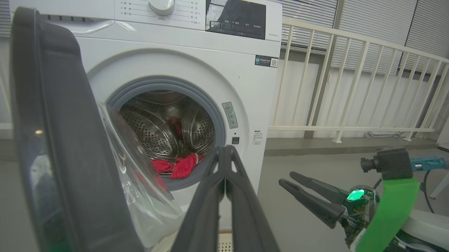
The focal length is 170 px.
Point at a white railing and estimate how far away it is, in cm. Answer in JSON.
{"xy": [404, 125], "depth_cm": 188.1}
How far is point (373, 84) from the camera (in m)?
1.61
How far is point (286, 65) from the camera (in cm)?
137.7
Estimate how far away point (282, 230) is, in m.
0.72
